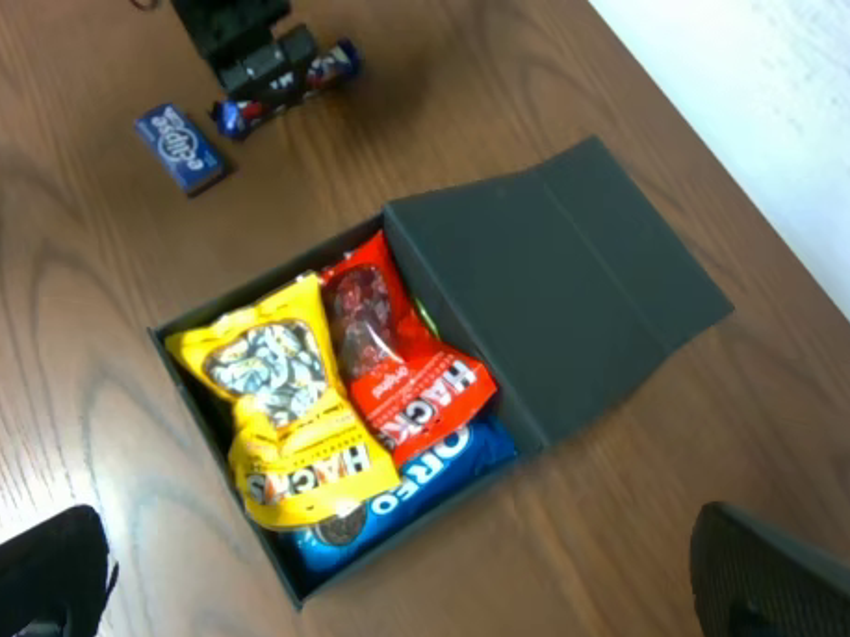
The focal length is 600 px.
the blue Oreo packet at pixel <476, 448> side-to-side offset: 0.058 m right
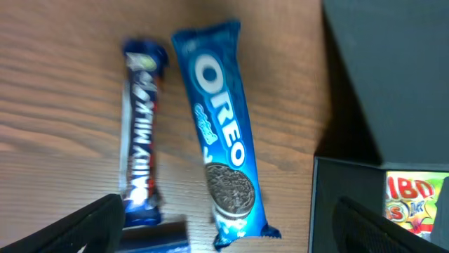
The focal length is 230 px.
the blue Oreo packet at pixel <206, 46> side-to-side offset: 0.014 m left
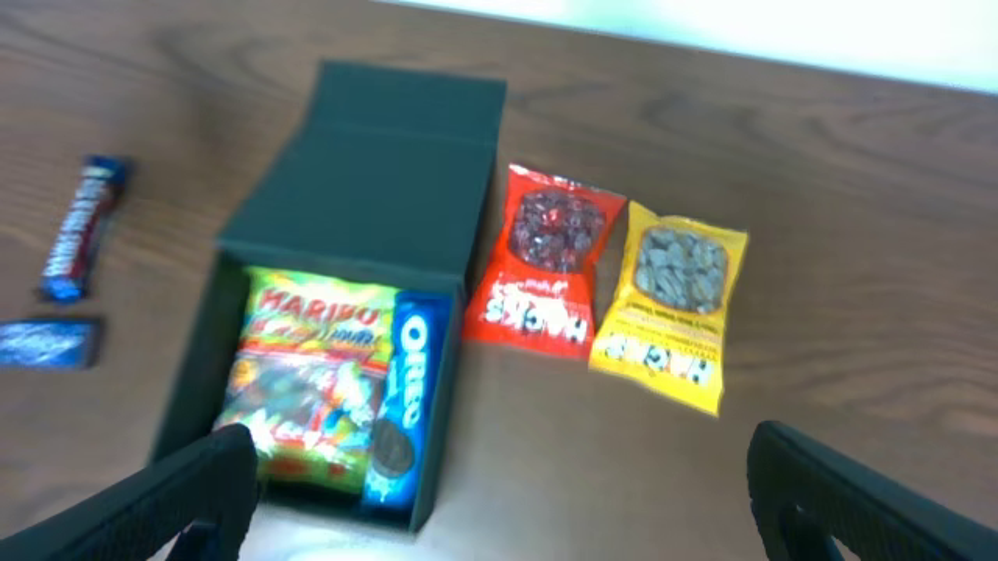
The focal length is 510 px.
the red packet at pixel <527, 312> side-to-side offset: 0.027 m right
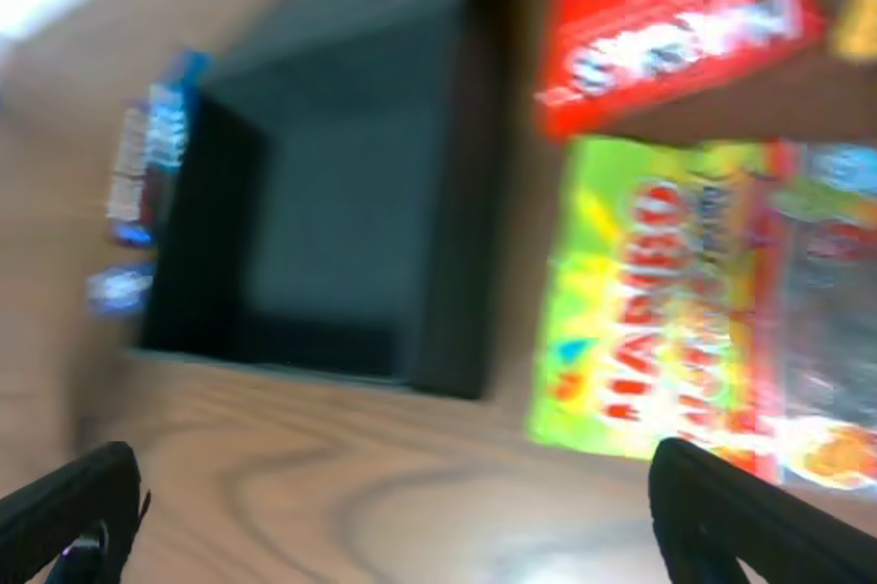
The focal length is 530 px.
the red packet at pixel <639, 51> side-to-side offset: 0.117 m right
